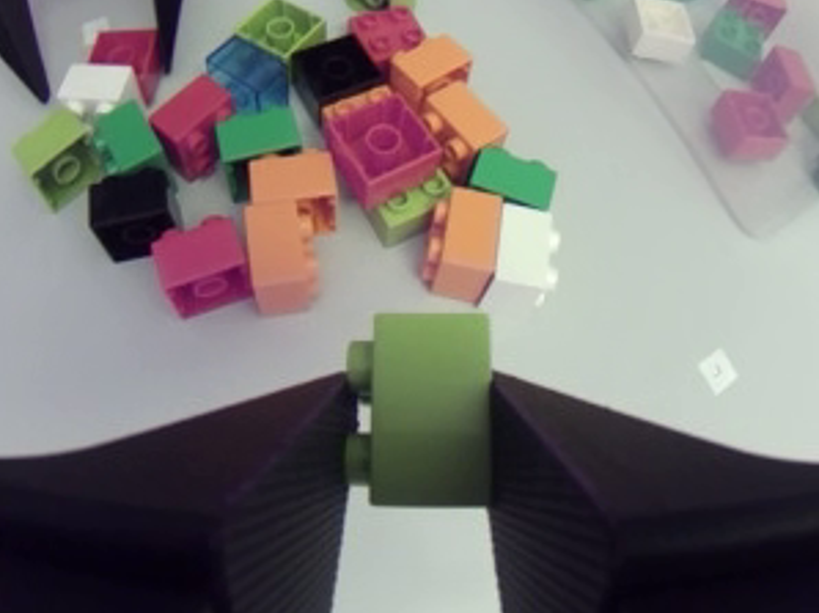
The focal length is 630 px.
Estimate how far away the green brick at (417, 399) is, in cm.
10.1
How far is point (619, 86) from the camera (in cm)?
31.5
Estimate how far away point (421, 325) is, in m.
0.098
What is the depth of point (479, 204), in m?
0.230
